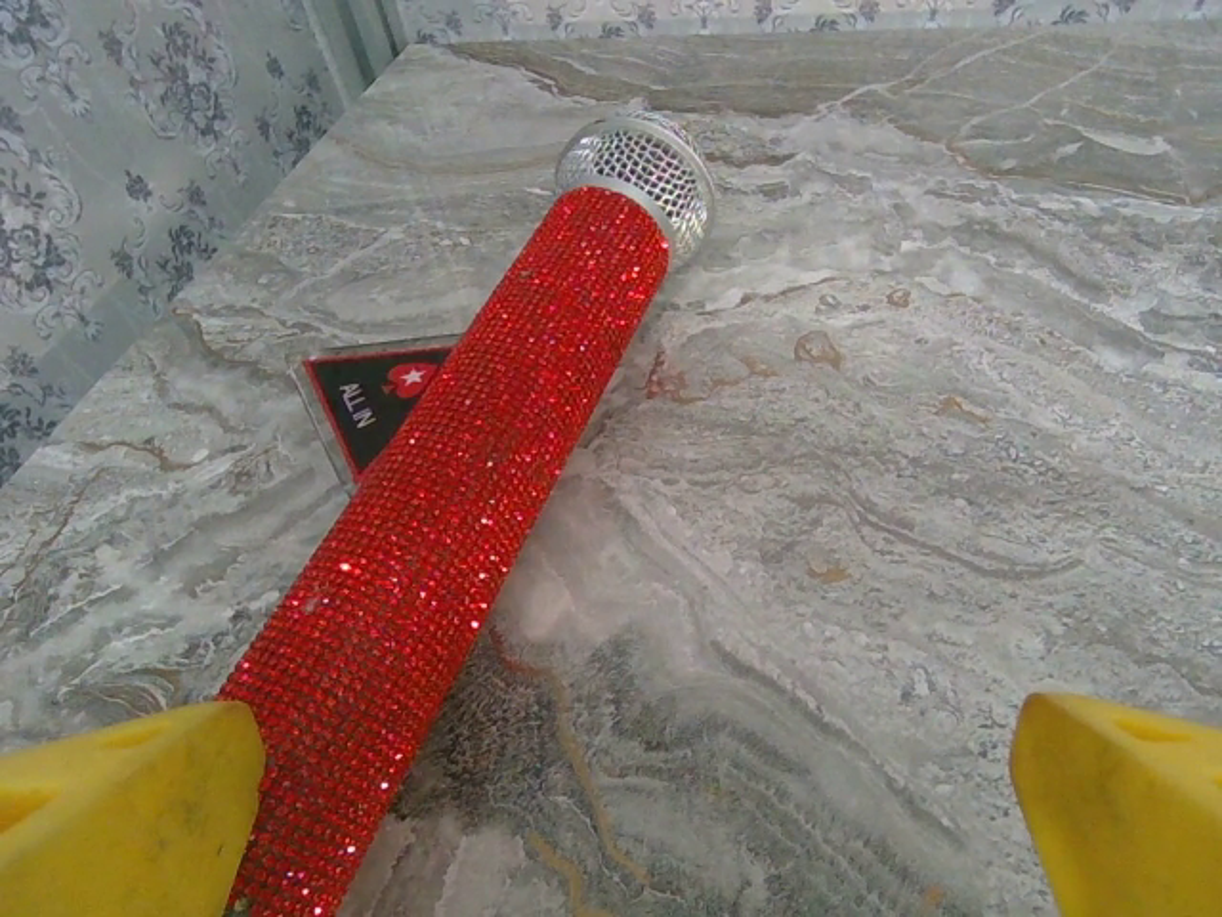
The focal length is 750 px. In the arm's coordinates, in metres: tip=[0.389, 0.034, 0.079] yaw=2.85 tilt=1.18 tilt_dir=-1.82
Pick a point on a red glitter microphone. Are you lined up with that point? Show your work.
Red glitter microphone: pixel (350, 669)
Where the gripper would land if it went straight down: (663, 869)
Offset right in the image ≈ -0.052 m
Offset up in the image ≈ 0.025 m
Image right, in the arm's axes = (cos(yaw), sin(yaw)) = (cos(2.85), sin(2.85)) = (-0.958, 0.287)
Image up, in the arm's axes = (-sin(yaw), cos(yaw)) = (-0.287, -0.958)
Move = offset right × image right + offset up × image up = -0.052 × (-0.958, 0.287) + 0.025 × (-0.287, -0.958) = (0.043, -0.039) m
New position = tip + move = (0.389, 0.034) + (0.043, -0.039) = (0.432, -0.005) m
Distance to move = √(0.043² + (-0.039)²) = 0.058 m
Lined up (within 0.02 m)? 0.058 ≥ 0.02, so no
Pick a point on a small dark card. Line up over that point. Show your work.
Small dark card: pixel (367, 386)
Where the gripper would land if it went straight down: (663, 869)
Offset right in the image ≈ -0.082 m
Offset up in the image ≈ 0.129 m
Image right, in the arm's axes = (cos(yaw), sin(yaw)) = (cos(2.85), sin(2.85)) = (-0.958, 0.287)
Image up, in the arm's axes = (-sin(yaw), cos(yaw)) = (-0.287, -0.958)
Move = offset right × image right + offset up × image up = -0.082 × (-0.958, 0.287) + 0.129 × (-0.287, -0.958) = (0.042, -0.147) m
New position = tip + move = (0.389, 0.034) + (0.042, -0.147) = (0.431, -0.113) m
Distance to move = √(0.042² + (-0.147)²) = 0.153 m
Lined up before the move (within 0.02 m)? 0.153 ≥ 0.02, so no
